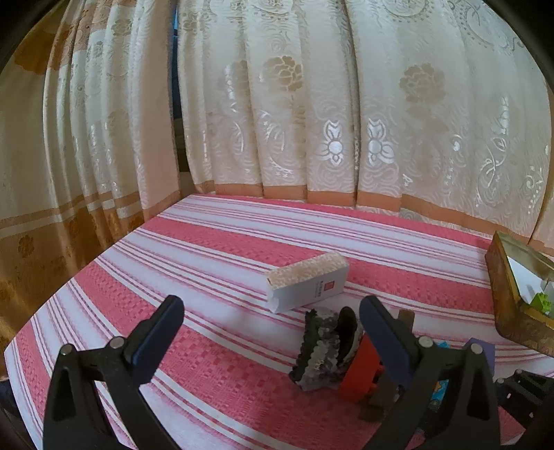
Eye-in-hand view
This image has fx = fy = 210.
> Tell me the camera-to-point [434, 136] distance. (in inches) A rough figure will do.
Around 10 in
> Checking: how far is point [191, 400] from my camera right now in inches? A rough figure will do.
Around 5 in
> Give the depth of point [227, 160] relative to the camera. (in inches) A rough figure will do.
Around 17 in
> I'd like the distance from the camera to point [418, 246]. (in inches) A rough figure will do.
Around 11 in
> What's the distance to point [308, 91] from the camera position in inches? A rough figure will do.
Around 11 in
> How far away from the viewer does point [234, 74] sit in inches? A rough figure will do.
Around 12 in
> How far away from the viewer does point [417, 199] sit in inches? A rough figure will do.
Around 13 in
